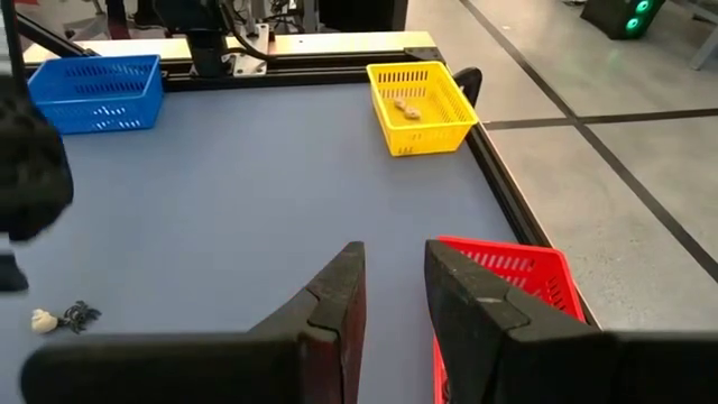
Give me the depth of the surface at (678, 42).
The camera is 264.9 centimeters from the surface at (678, 42).
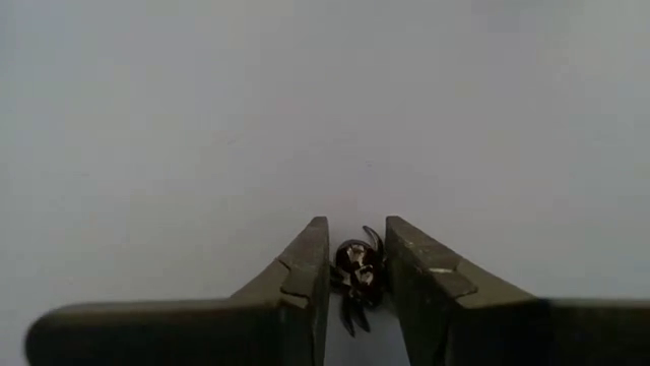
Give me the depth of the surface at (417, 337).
The camera is 7.8 centimeters from the surface at (417, 337).
